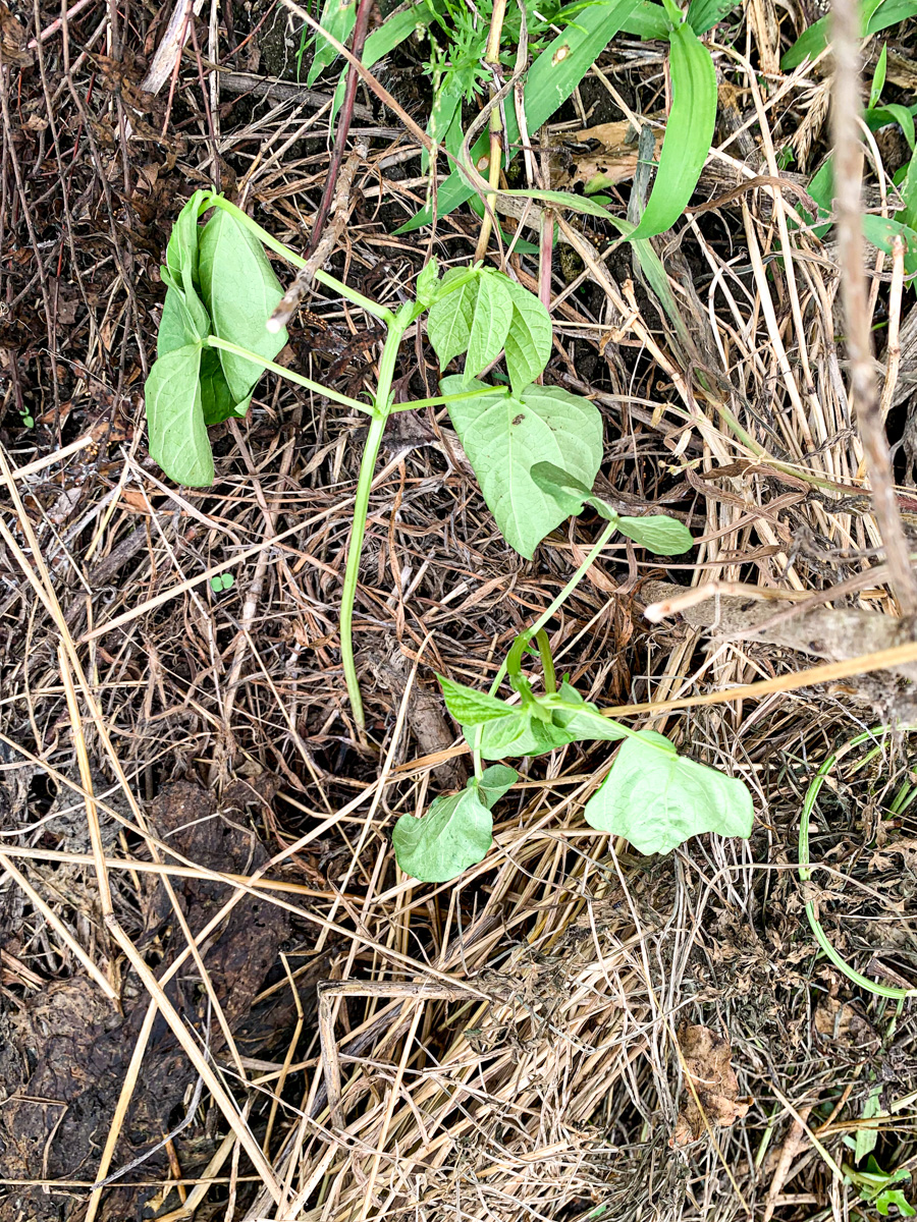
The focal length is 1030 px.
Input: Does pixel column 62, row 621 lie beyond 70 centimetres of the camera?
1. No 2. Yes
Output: 1
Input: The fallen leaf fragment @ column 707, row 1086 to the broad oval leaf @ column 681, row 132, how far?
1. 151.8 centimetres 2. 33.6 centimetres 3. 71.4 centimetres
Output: 2
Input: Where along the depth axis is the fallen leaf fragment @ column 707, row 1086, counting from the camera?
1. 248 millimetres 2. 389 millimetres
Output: 2
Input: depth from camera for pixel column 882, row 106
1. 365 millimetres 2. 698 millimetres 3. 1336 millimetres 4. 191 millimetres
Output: 1
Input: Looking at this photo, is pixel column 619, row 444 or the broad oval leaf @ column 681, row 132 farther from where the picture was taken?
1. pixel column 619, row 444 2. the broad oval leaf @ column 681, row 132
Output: 1
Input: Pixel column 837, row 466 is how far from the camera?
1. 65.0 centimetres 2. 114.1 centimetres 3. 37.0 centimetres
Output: 3
